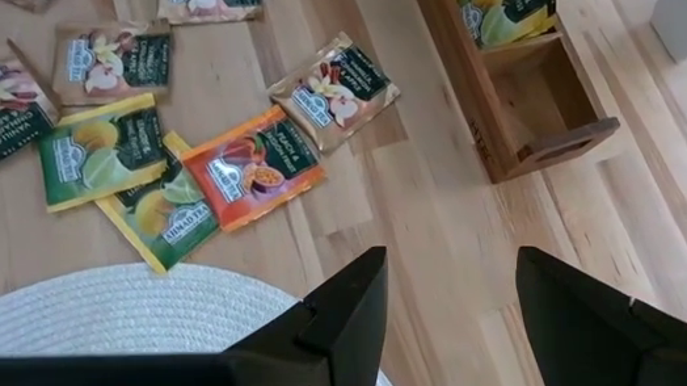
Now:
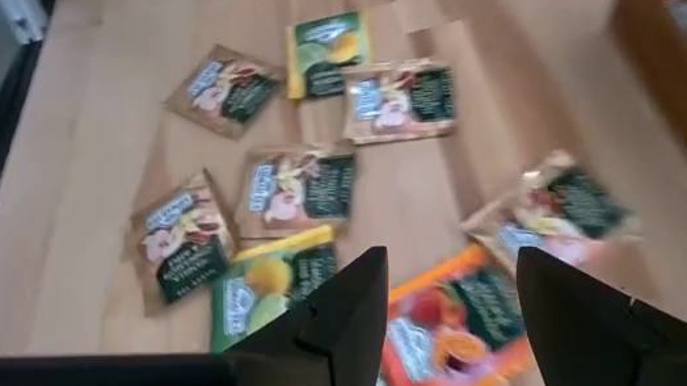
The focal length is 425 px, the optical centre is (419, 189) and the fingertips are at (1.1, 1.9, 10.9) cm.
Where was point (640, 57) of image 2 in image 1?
out of view
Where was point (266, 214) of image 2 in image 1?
[87, 84]
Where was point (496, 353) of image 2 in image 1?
[289, 179]
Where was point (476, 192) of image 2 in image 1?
[278, 66]
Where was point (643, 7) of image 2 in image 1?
out of view
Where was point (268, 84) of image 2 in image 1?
out of view
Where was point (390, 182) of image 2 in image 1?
[205, 58]
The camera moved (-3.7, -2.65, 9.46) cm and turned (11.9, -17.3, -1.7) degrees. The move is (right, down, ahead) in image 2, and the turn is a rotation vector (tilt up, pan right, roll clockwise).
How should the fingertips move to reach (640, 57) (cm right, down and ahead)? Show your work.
Same point in image 1: out of view, so can't triangulate
Depth by eye ≈ 26.9 cm
Right of the camera = (x − centre x) × depth / focal length = (640 − 419) × 26.9 / 425 = 14.0 cm
Down from the camera = (y − centre y) × depth / focal length = (57 − 189) × 26.9 / 425 = -8.4 cm
From the fingertips = (right, down, depth) − fingertips = (14.0, -8.4, 26.9) − (1.1, 1.9, 10.9) = (12.9, -10.3, 16.0) cm
Would the fingertips close on that exact spot? no
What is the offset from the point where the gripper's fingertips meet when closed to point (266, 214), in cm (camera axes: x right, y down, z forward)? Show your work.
Same point in image 1: (87, 84)
Lens distortion: small, but the parallax is too slight for a reliable depth
Depth by eye ≈ 26.1 cm
Right of the camera = (x − centre x) × depth / focal length = (266 − 419) × 26.1 / 425 = -9.4 cm
Down from the camera = (y − centre y) × depth / focal length = (214 − 189) × 26.1 / 425 = 1.5 cm
From the fingertips = (right, down, depth) − fingertips = (-9.4, 1.5, 26.1) − (1.1, 1.9, 10.9) = (-10.5, -0.4, 15.2) cm
Would the fingertips close on that exact spot? no
